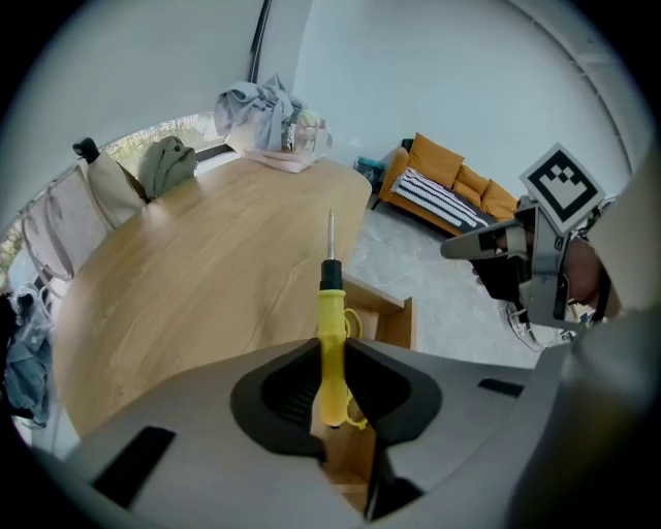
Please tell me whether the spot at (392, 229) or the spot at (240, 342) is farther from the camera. The spot at (392, 229).
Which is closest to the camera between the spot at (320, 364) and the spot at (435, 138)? The spot at (320, 364).
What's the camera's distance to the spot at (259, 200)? 31.3 cm.
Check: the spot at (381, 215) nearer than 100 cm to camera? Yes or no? No.
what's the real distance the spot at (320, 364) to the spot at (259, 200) 33.6 cm.
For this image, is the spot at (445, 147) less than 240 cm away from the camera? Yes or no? Yes.
